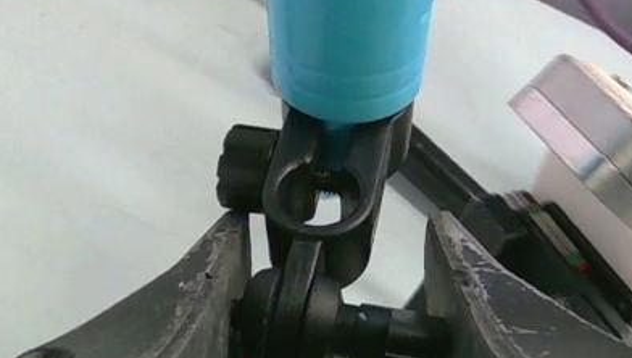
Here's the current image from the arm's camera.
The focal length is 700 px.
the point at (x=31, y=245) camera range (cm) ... 47
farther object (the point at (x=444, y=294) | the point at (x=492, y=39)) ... point at (x=492, y=39)
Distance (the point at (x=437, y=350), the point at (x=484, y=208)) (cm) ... 12
